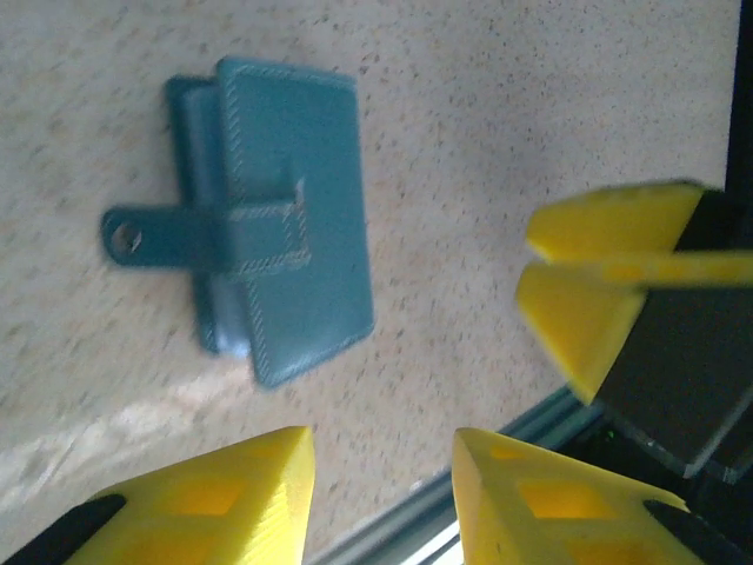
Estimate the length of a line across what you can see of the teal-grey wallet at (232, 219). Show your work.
True span ≈ 10.3 cm
Endpoints: (221, 60), (243, 355)
Span in pixels = sqrt((243 - 221)^2 + (355 - 60)^2) = 296 px
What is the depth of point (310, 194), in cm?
15.9
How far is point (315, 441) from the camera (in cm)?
22.2
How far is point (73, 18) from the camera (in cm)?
14.2
